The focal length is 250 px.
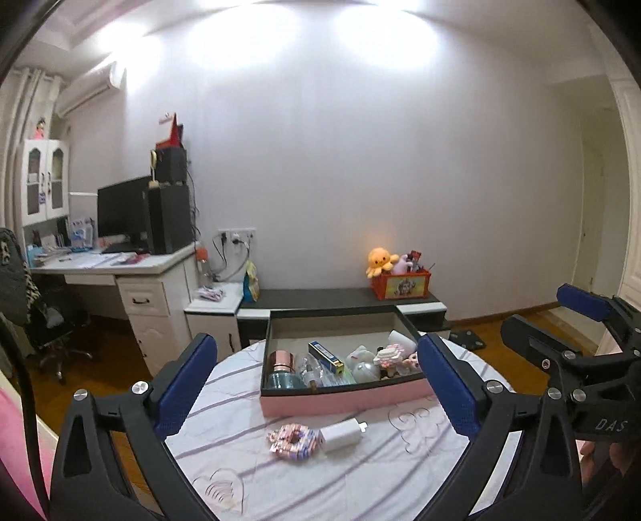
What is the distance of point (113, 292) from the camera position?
60.96 inches

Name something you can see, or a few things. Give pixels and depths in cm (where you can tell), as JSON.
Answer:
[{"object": "pink box", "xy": [341, 397], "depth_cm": 30.2}, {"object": "silver ball", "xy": [365, 371], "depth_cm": 34.2}, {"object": "white desk", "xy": [140, 280], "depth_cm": 94.3}, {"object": "round cloth-covered table", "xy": [361, 477]}, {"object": "clear bottle", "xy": [311, 371]}, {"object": "blue carton", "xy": [325, 356], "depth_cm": 36.5}]

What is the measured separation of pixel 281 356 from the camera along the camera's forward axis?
0.377 m

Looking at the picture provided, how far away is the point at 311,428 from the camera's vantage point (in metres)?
0.284

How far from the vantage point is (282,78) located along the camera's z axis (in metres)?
1.201

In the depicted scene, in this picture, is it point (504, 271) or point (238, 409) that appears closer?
point (238, 409)

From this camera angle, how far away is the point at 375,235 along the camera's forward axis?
149.4cm

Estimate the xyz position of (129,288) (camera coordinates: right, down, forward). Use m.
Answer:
(-0.894, 0.118, 0.946)

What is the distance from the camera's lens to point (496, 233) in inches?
60.11

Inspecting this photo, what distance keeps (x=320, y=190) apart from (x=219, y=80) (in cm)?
100.9

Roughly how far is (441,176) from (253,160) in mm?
1197

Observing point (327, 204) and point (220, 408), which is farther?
point (327, 204)

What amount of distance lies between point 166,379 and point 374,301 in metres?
1.362

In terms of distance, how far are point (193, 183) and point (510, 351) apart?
247.6cm

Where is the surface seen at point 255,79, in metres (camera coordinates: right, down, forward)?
(-0.366, -1.150, 1.191)

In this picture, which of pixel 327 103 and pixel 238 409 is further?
pixel 327 103

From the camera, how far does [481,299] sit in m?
1.675

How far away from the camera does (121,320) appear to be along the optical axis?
1.608m
